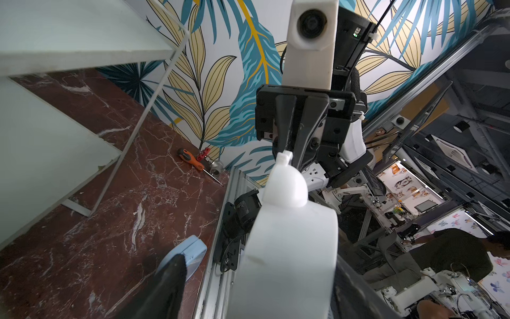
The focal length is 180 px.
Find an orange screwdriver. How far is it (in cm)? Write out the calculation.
Location: (183, 153)
Edges: (178, 149), (222, 186)
Size in the image = √((222 − 178)² + (186 − 149)²) = 57 px
True size ≈ 19.5 cm
Distance from the camera = focal length × true size ÷ size in the image = 180 × 19.5 ÷ 57 = 61.6 cm
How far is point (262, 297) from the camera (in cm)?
7.6
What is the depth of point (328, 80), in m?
0.171
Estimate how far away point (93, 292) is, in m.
0.279
